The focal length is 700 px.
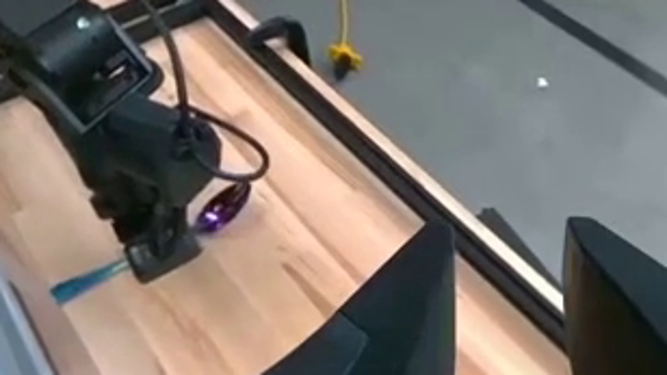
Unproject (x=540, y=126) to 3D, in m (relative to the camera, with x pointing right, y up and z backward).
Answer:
(0.595, 0.173, -1.948)

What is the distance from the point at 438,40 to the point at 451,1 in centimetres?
22.4

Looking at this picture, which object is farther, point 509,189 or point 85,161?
point 509,189

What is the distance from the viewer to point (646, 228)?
170.0 centimetres

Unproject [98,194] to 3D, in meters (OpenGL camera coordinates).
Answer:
(-0.194, -0.004, -0.628)

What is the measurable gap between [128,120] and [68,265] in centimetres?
24.9

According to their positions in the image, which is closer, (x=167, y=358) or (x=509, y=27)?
(x=167, y=358)

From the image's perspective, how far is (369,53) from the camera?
2.217 meters

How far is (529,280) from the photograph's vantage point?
0.654 metres

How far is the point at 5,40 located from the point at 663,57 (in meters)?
2.068

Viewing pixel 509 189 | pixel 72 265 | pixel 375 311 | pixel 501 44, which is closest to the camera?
pixel 375 311

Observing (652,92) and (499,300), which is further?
(652,92)

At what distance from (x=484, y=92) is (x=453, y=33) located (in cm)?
29.7

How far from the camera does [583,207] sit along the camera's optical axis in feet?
5.769

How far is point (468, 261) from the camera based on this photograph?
0.685 meters

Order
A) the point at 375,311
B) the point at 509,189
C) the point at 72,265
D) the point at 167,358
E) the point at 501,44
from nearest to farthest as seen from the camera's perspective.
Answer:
the point at 375,311
the point at 167,358
the point at 72,265
the point at 509,189
the point at 501,44

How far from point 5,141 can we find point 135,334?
1.028 ft

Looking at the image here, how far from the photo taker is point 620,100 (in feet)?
6.540

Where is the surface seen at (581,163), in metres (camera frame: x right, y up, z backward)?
(0.681, 0.064, -1.854)

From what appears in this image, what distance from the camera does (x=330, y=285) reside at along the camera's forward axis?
686 millimetres

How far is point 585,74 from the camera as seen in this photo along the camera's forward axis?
2.073 metres

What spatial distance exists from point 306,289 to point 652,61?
181.3 cm

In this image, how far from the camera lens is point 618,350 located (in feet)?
0.245
